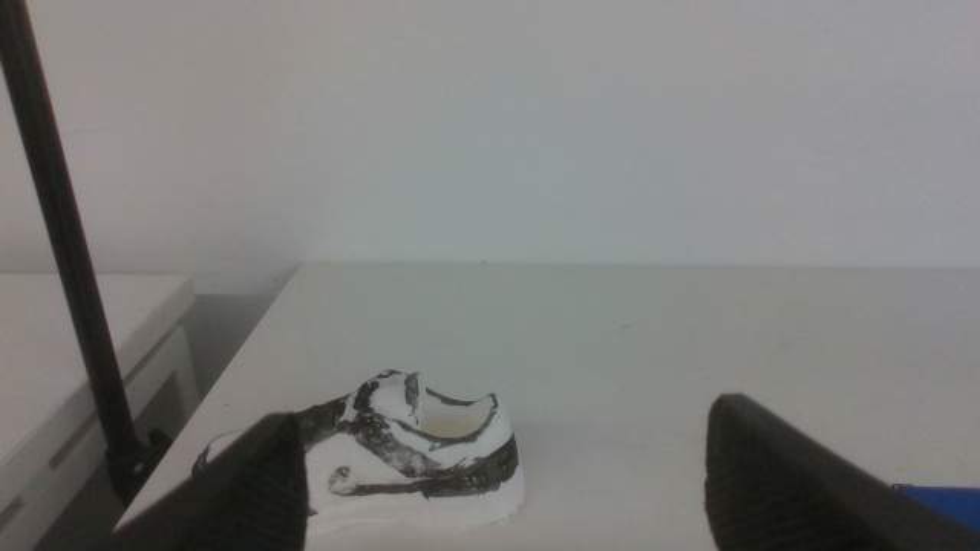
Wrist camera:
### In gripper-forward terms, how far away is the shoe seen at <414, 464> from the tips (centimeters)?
19.5 centimeters.

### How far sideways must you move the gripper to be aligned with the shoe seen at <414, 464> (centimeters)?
Left: 4.3 centimeters.

